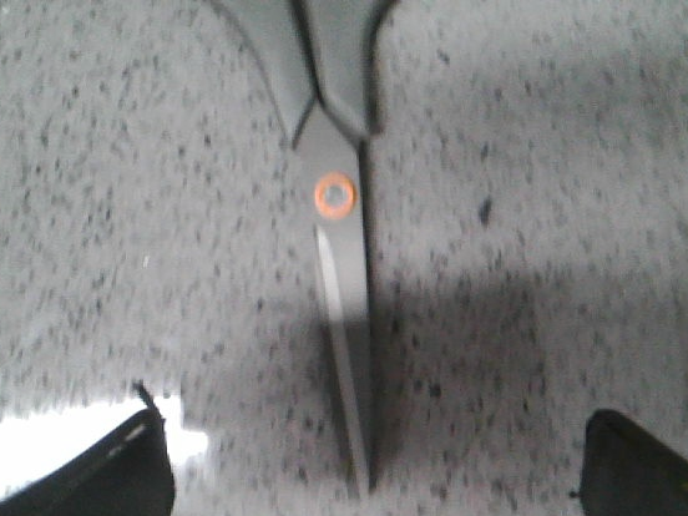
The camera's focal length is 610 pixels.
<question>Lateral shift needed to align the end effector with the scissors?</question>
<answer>0.019 meters left.</answer>
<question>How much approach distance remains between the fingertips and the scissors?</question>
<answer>0.078 meters.</answer>
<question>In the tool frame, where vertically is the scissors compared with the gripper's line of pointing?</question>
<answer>0.074 meters up.</answer>
